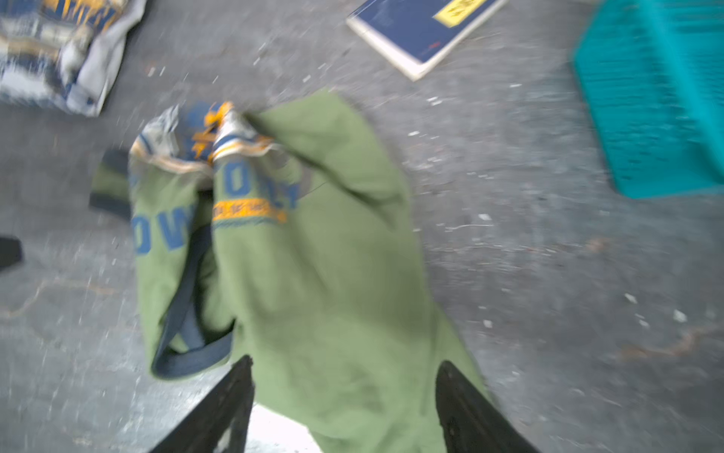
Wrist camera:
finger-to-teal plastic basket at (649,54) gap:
38 cm
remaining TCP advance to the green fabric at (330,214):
18 cm
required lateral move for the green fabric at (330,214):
left
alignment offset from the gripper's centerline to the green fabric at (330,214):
left by 1 cm, down by 2 cm
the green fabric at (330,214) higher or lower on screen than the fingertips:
higher
